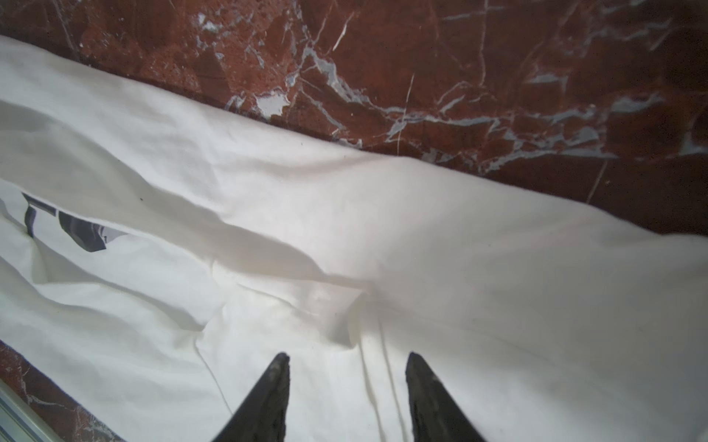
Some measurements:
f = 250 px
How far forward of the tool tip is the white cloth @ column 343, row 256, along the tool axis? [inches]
2.2 in or so.
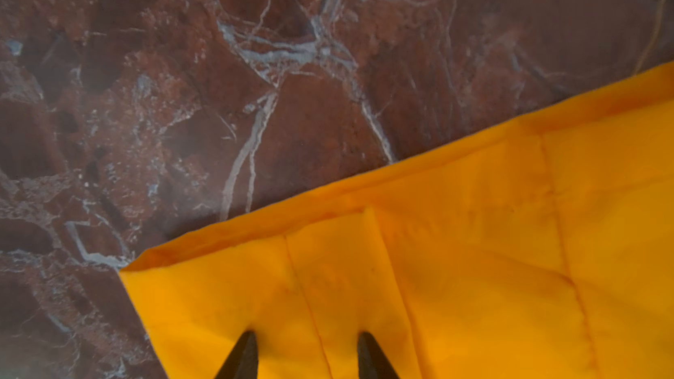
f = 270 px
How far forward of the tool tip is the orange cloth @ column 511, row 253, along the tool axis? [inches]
0.4 in or so.
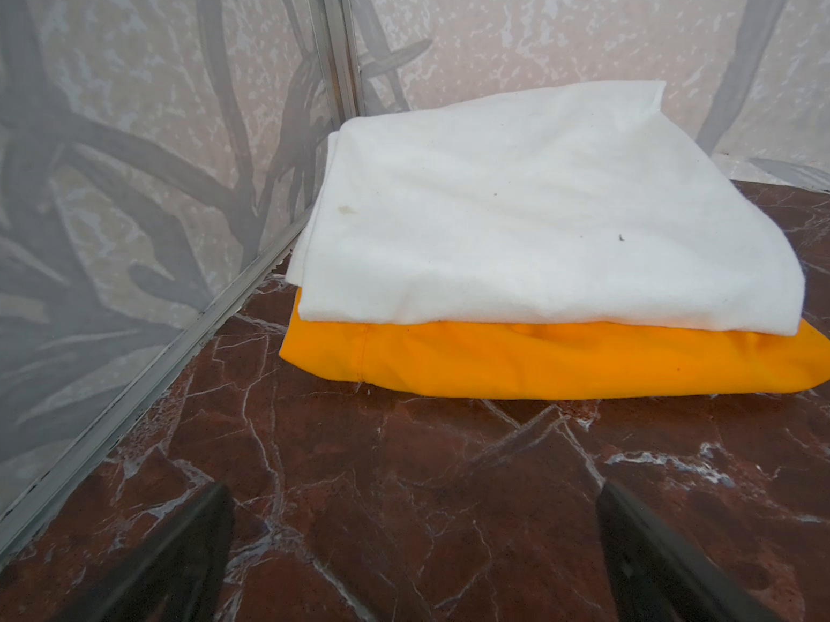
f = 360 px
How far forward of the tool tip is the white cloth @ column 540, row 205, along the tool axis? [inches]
5.7 in or so.
